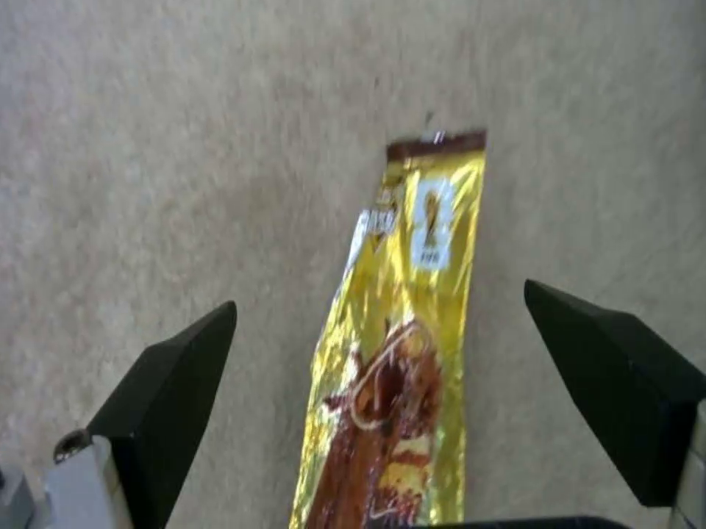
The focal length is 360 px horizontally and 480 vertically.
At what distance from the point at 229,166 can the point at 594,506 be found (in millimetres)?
200

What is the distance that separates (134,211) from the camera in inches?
7.30

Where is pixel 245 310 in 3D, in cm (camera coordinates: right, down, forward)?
(-5.1, 1.8, 17.0)

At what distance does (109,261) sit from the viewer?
0.180 metres

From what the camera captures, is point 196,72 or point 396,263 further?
point 196,72

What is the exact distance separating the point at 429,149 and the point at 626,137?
100 millimetres

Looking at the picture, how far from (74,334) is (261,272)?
0.307 feet

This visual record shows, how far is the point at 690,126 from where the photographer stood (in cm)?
17.4

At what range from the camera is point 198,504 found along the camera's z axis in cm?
15.3

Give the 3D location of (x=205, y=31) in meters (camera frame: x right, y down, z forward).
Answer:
(-0.085, -0.099, 0.206)

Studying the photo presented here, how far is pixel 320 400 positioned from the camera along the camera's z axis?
5.97 inches

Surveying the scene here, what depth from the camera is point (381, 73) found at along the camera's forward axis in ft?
0.631

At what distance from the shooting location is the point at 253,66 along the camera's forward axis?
199 millimetres

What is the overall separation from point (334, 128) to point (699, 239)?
174 millimetres

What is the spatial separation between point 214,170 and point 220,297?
5.1cm

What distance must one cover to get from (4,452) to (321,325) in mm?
151

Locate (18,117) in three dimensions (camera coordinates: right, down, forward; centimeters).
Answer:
(-18.9, -6.1, 20.3)

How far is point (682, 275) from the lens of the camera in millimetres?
159

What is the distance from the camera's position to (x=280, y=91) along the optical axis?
0.194 m
